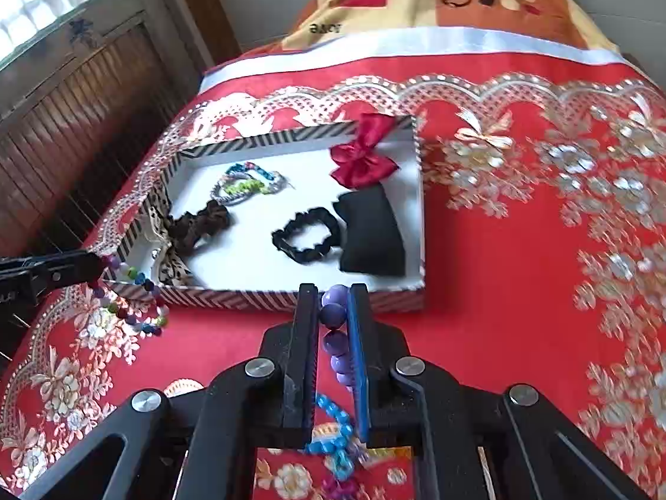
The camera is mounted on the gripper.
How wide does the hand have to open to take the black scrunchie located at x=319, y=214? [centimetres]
Around 5.9 centimetres, I'd say.
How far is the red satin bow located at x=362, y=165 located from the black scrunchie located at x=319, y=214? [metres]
Somewhere around 0.065 metres.
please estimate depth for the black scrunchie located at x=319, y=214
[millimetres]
The depth is 362 millimetres.
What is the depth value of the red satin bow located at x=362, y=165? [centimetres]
Approximately 37.0 centimetres.
